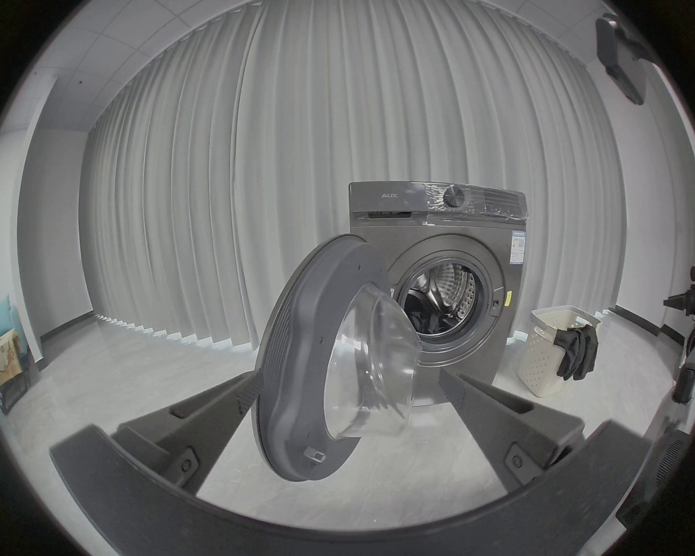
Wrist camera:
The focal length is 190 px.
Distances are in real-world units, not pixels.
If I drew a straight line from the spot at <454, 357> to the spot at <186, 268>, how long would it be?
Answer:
Somewhere around 1562 mm.
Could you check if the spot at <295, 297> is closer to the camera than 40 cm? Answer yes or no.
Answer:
yes
